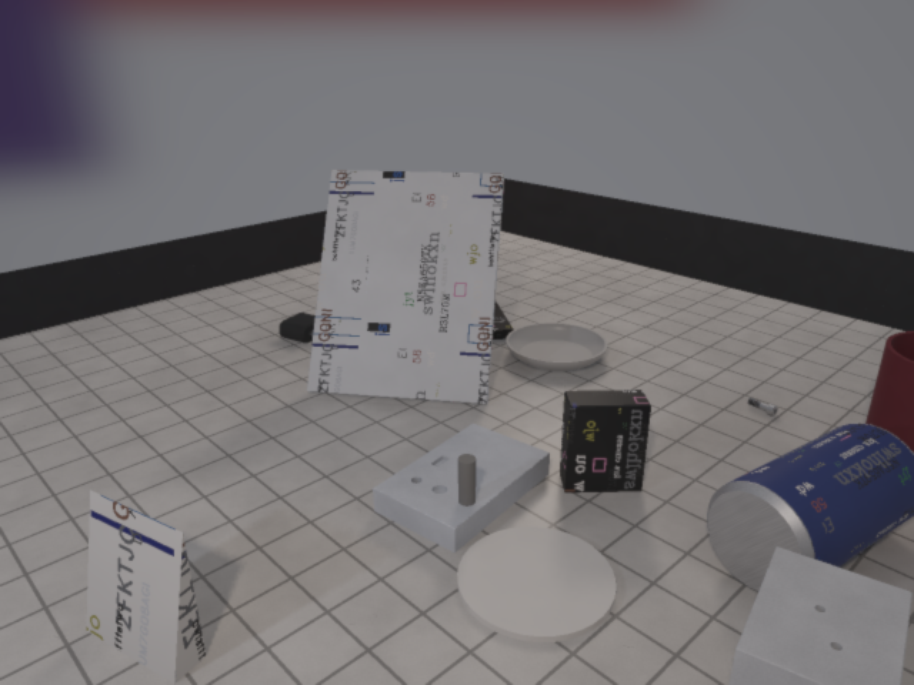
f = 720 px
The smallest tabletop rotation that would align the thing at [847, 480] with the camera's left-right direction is 34°.
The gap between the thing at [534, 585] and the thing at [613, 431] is 4.5 cm.
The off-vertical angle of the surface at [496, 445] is 90°.
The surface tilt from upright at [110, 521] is 15°.
